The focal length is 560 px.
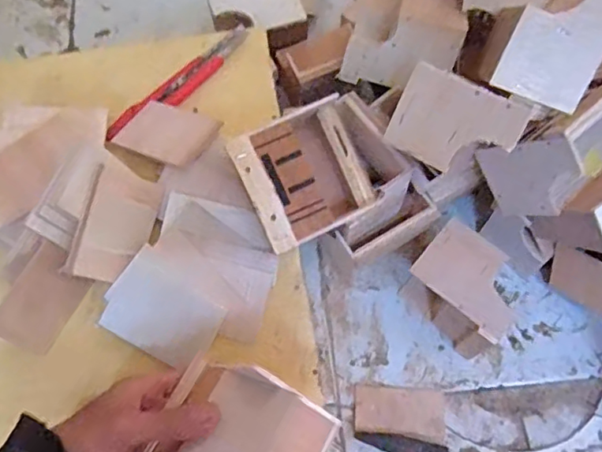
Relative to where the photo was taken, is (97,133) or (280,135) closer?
(280,135)

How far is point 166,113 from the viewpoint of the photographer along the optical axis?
0.534 m

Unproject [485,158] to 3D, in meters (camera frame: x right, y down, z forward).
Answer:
(0.171, -0.063, 0.518)

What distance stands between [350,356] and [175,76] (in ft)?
1.131

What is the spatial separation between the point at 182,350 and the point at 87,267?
0.103 metres

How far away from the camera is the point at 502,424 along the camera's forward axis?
1.902 ft

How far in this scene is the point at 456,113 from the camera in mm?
451

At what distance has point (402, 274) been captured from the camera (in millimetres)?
631

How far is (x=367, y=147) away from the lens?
0.540 m

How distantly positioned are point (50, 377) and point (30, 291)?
79 mm

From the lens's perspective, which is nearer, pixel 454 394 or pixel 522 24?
pixel 522 24

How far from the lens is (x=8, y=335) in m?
0.452

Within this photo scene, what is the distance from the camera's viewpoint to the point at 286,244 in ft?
1.463

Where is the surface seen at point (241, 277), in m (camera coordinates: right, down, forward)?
(-0.050, 0.043, 0.474)

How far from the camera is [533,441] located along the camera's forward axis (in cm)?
57.0

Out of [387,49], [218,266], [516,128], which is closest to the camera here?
[516,128]

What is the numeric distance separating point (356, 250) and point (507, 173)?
0.156 metres

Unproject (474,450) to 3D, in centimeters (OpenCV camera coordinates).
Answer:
(17.6, 22.7, 56.9)

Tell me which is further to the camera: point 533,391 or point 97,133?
point 533,391

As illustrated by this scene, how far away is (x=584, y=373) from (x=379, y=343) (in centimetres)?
21.4

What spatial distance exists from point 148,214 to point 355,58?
0.806 ft

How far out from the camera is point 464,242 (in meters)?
0.539

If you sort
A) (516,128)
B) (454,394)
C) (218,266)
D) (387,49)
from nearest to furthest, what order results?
(516,128)
(218,266)
(387,49)
(454,394)
